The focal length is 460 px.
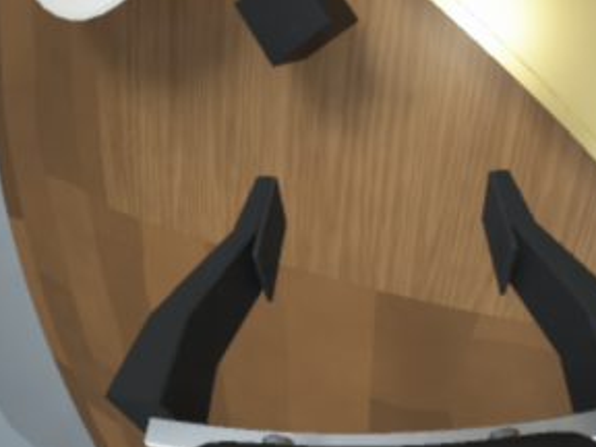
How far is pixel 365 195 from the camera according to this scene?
0.620 ft

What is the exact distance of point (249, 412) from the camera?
298 mm

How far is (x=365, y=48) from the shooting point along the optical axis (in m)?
0.16

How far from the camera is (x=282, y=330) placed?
0.25 m

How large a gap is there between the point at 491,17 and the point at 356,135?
0.07 meters

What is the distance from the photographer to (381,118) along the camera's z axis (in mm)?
172

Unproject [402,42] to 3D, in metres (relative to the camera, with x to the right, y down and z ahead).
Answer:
(0.037, -0.066, 0.156)

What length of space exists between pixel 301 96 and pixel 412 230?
7.2 centimetres

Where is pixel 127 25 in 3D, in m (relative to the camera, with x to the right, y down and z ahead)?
(-0.091, -0.096, 0.210)

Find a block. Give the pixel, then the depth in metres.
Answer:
[294, 11], 0.141 metres

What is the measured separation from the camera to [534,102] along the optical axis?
143 mm

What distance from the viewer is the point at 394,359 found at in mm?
223

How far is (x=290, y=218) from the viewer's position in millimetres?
211
